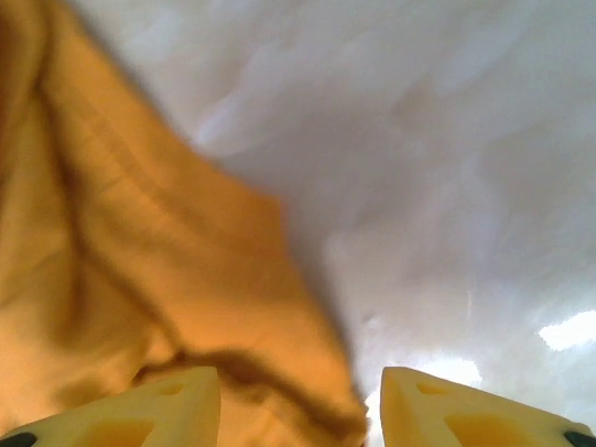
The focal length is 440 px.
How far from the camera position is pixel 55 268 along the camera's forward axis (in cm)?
11.8

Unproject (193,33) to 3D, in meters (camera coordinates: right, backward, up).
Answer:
(-0.028, -0.116, 0.051)

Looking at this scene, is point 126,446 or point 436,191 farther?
point 436,191

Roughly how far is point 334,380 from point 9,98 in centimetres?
11.9

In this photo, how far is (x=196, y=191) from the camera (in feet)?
0.399

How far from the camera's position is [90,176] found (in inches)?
4.83

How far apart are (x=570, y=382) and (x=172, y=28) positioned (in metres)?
0.142

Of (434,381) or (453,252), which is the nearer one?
(434,381)

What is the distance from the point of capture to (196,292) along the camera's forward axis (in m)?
0.122

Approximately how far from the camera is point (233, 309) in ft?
0.399

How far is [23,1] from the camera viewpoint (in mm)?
117

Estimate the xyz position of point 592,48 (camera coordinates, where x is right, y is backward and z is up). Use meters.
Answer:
(0.067, -0.097, 0.040)

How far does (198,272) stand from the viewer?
122 mm

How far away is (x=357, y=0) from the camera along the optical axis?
10.6 cm

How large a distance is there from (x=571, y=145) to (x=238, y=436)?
4.53 inches

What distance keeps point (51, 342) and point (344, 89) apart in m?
0.102

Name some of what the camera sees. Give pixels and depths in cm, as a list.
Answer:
- cloth (111, 265): 12.3 cm

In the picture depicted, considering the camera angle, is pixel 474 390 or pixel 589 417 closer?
pixel 474 390
